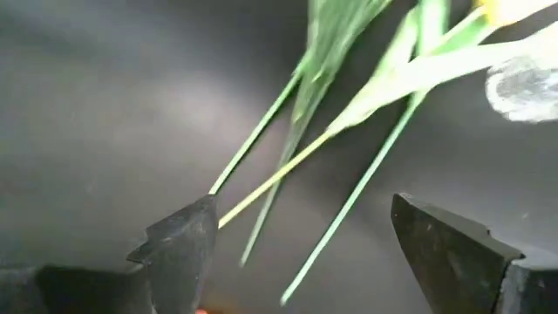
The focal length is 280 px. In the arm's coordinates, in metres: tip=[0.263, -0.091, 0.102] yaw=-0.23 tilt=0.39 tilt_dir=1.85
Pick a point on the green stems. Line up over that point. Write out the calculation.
Green stems: pixel (351, 197)
Spot straight below the gripper: (326, 179)
Error right in the image ≈ 0.019 m
Error up in the image ≈ -0.013 m
Image right, in the arm's axes = (cos(yaw), sin(yaw)) = (cos(-0.23), sin(-0.23)) = (0.974, -0.228)
Image up, in the arm's axes = (-sin(yaw), cos(yaw)) = (0.228, 0.974)
Move = error right × image right + error up × image up = 0.019 × (0.974, -0.228) + (-0.013) × (0.228, 0.974) = (0.016, -0.017) m
Goal = tip + move = (0.263, -0.091) + (0.016, -0.017) = (0.279, -0.108) m
Length of the move = √(0.016² + (-0.017)²) = 0.023 m
Already lined up (within 0.02 m)? 0.023 ≥ 0.02, so no
